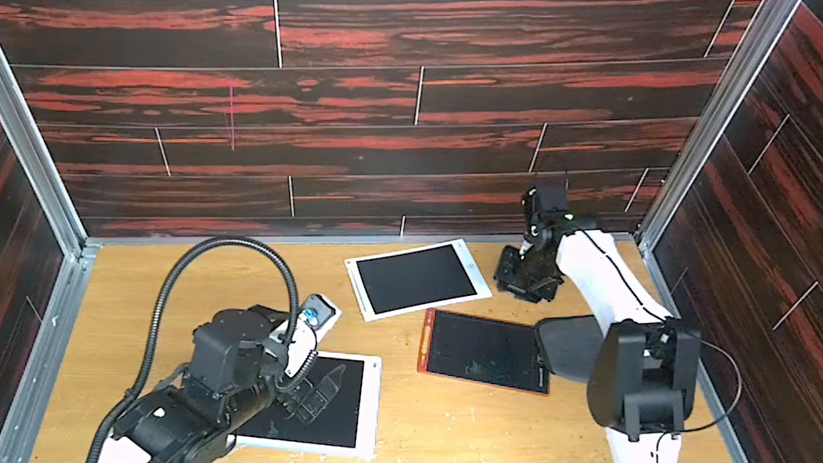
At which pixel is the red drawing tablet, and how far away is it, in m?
(459, 347), 1.073 m
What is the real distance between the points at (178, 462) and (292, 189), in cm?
72.7
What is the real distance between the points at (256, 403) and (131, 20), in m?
0.633
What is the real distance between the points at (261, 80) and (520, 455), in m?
0.724
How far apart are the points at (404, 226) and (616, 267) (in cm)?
55.9
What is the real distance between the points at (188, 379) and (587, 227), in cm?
54.8
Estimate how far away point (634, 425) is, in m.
0.648
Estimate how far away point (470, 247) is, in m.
1.202
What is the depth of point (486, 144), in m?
1.061
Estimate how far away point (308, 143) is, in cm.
105.7
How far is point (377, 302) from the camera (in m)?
1.117
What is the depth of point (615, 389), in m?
0.645
